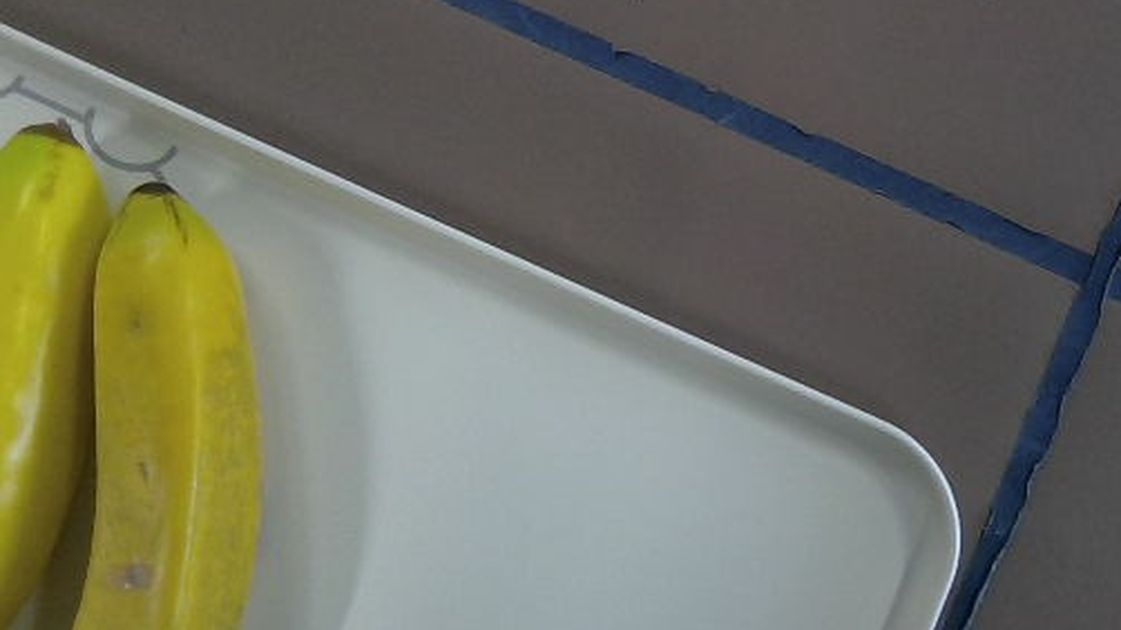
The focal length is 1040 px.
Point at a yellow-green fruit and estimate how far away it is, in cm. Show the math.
Pixel: (52, 195)
Edge pixels: (54, 126), (54, 543)
Apparent span = 543 - 126 = 417 px
Physical span: about 11.9 cm
Distance = focal length * physical span / apparent span = 1040 * 11.9 / 417 = 29.7 cm
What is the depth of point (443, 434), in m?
0.309
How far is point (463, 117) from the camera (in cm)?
32.5
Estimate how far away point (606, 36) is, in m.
0.329
